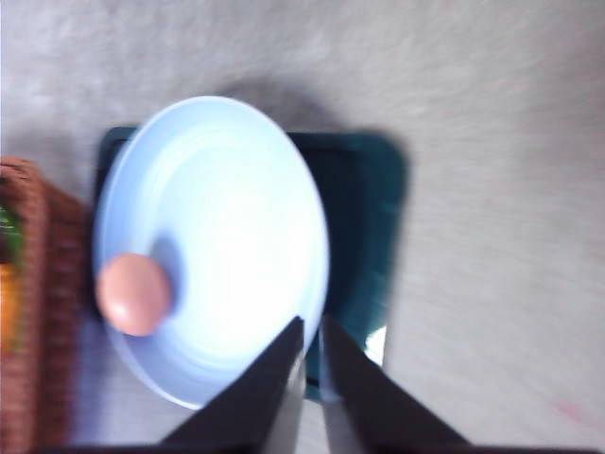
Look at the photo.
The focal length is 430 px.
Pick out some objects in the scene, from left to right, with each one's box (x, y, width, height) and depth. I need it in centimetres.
1. brown wicker basket: [0, 158, 89, 296]; 33.5 cm
2. white plate: [94, 96, 235, 313]; 29.0 cm
3. dark green tray: [95, 127, 312, 272]; 24.5 cm
4. brown egg: [96, 253, 75, 83]; 29.1 cm

